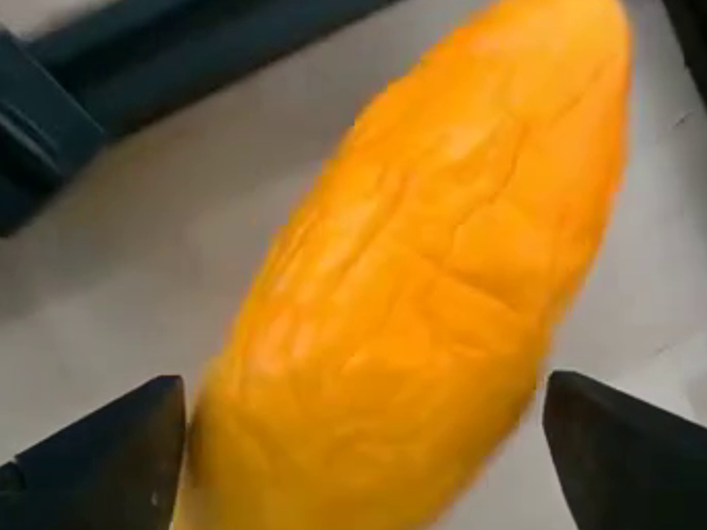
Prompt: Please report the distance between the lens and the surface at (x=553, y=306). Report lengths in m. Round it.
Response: Around 0.10 m

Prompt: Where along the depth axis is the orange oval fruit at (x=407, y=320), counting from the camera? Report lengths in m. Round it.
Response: Around 0.10 m

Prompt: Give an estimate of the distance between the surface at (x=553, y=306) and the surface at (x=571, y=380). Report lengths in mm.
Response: Around 12 mm

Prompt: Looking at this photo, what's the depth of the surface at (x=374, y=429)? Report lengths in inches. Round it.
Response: Around 4 in

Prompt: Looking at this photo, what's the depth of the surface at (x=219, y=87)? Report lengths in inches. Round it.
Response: Around 5 in

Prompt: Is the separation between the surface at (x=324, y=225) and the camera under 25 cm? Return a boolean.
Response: True

